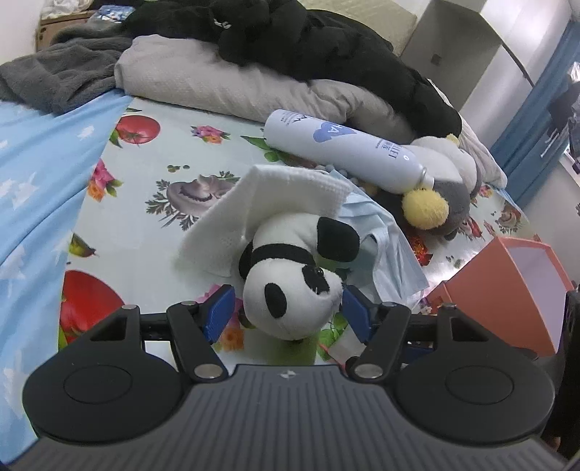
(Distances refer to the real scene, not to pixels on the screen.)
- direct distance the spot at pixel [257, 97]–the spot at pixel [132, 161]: 245 mm
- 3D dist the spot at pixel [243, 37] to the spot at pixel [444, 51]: 2143 mm
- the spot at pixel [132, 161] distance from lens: 273 mm
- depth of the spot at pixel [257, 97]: 421 mm
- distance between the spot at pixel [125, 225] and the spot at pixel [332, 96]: 401 mm
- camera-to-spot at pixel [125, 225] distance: 220 mm
